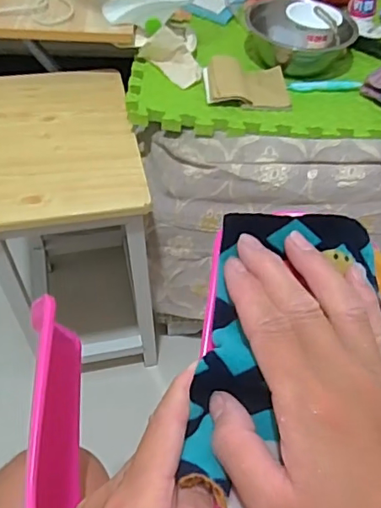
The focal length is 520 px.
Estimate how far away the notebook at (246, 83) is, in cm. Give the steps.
Opposite edges: (203, 79), (287, 87)
Actual size: about 13.3 cm
Size in the image = sqrt((287 - 203)^2 + (87 - 79)^2) = 84 px
Depth = focal length * actual size / size in the image = 520 * 13.3 / 84 = 82.3 cm
